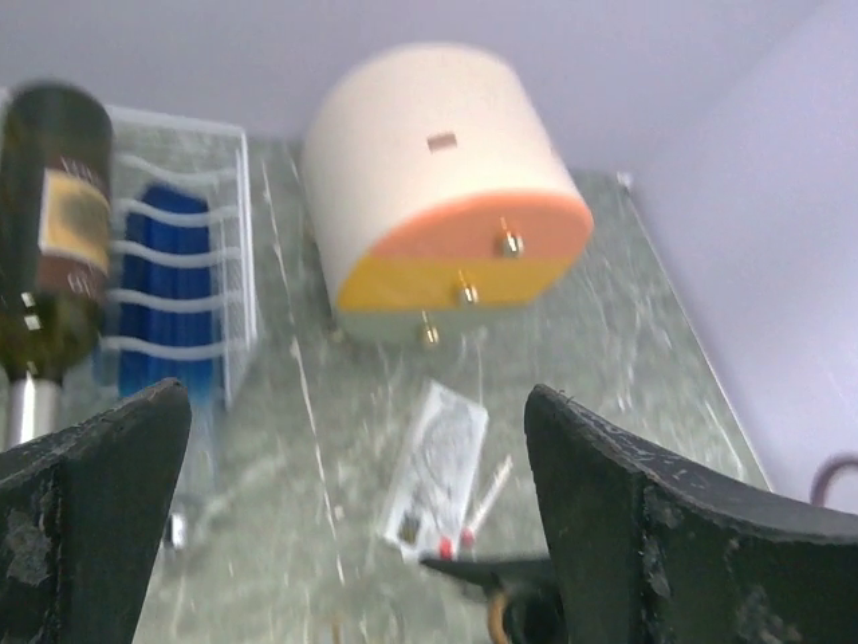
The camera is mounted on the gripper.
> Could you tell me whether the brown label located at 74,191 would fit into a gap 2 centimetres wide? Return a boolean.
false
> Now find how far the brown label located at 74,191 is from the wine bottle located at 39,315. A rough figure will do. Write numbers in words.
nine centimetres
